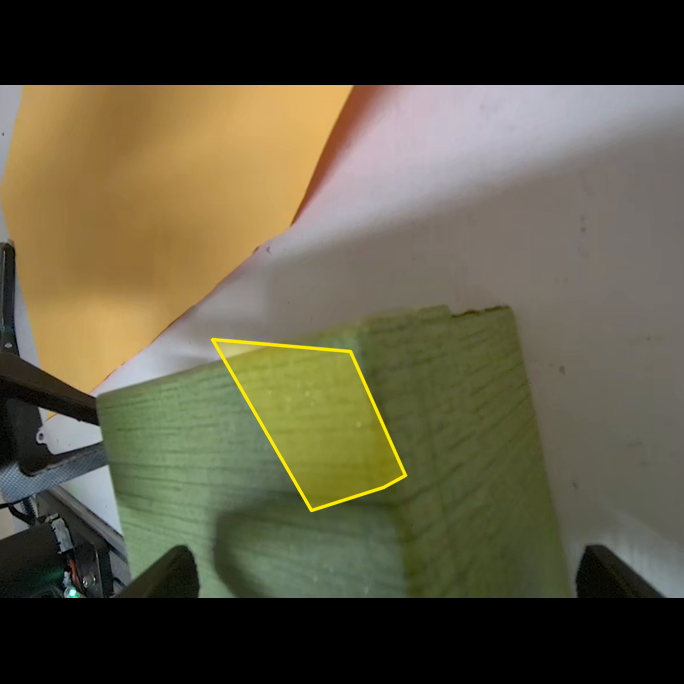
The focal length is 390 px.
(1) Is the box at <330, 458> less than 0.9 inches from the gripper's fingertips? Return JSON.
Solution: {"estimate": false}
